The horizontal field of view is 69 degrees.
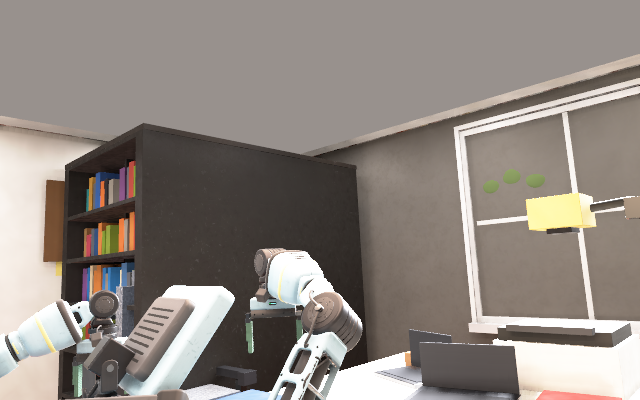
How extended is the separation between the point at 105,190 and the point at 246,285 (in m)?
1.392

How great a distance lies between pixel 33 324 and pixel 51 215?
3259 mm

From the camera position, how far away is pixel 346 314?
0.884 meters

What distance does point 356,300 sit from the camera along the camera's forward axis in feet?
14.231

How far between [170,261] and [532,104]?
297.8 centimetres

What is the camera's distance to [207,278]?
10.563 feet

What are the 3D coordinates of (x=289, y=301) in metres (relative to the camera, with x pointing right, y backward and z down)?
(-0.068, -1.027, 0.225)

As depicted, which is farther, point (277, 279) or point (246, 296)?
point (246, 296)

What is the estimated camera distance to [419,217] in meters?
4.309

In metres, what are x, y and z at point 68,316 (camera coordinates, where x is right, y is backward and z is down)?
(-0.590, -1.086, 0.273)

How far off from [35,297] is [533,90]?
4327mm

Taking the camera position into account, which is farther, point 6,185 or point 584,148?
point 6,185

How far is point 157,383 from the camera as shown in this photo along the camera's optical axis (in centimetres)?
73.9

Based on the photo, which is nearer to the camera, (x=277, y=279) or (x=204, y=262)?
(x=277, y=279)

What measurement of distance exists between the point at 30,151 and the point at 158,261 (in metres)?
1.845

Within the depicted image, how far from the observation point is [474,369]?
2.065 meters

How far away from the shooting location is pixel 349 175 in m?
4.519

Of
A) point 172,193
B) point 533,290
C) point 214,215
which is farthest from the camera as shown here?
point 533,290

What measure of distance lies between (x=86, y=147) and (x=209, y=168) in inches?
63.12

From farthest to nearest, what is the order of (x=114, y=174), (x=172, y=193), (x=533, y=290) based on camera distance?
1. (x=114, y=174)
2. (x=533, y=290)
3. (x=172, y=193)

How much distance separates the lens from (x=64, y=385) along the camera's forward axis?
3688 mm

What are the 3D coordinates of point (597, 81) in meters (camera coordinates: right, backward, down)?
(2.018, -3.367, -0.862)

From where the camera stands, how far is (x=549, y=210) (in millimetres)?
1762
